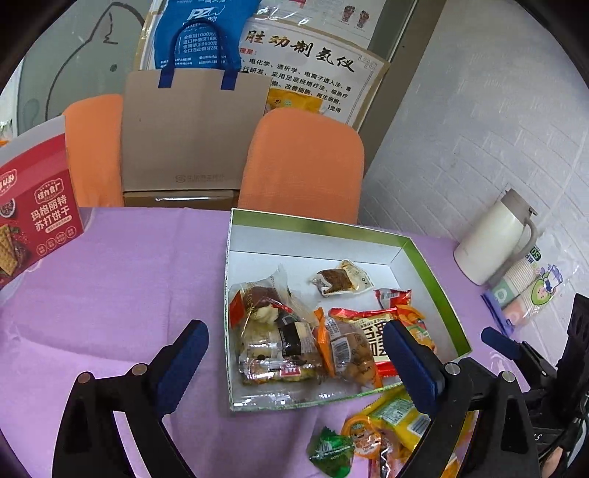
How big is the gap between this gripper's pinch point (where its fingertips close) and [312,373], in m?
0.087

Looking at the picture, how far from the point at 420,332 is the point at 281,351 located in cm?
18.3

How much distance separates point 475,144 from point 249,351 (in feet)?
2.690

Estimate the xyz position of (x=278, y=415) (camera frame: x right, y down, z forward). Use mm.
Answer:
(-16, 146, 173)

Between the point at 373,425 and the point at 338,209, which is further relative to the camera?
the point at 338,209

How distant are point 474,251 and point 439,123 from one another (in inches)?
20.34

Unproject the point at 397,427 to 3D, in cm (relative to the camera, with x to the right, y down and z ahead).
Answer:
(9.2, 15.4, 14.8)

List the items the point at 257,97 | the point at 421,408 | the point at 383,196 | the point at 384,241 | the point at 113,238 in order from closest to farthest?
the point at 421,408
the point at 113,238
the point at 384,241
the point at 257,97
the point at 383,196

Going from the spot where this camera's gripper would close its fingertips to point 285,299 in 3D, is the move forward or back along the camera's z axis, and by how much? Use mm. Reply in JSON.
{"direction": "forward", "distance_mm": 46}

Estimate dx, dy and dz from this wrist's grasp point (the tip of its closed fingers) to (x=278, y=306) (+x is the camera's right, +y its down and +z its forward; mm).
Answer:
(-13, 2, 39)

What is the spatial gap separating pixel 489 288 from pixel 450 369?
1.861 ft

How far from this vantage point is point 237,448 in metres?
0.139

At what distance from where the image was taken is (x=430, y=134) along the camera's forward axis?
655mm

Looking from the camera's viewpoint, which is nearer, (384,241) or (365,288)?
(365,288)

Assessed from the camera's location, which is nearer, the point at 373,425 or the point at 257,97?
the point at 373,425

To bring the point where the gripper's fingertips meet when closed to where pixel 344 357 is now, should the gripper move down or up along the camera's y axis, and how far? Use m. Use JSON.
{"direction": "down", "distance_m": 0.042}

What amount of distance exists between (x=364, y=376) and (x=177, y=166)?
68.6 cm

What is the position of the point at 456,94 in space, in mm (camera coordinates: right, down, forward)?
(580, -593, 498)

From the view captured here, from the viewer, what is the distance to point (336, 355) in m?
0.162

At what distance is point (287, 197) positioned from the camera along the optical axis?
62.5cm

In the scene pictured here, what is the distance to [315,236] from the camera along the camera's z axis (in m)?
0.303

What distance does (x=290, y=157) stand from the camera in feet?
1.861

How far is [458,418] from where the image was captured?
0.132 feet

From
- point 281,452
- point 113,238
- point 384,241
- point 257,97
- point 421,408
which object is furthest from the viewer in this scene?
point 257,97

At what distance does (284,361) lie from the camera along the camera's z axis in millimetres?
175

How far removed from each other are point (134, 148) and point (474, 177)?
1031mm

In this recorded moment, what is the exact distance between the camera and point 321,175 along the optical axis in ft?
2.040
